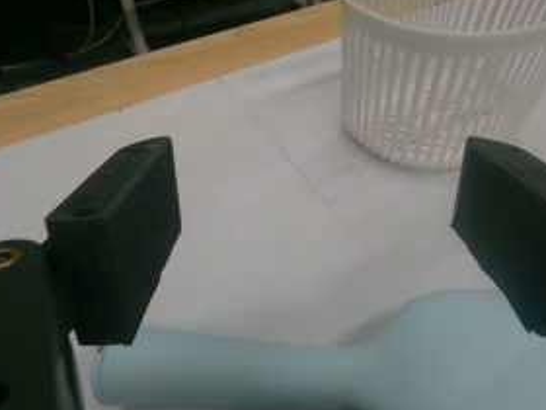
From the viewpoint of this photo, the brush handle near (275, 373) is 158 mm away.
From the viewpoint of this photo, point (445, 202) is 242 mm away.
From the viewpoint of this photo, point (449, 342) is 152 mm away.
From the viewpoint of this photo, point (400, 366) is 150 mm away.
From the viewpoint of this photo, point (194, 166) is 270 mm away.
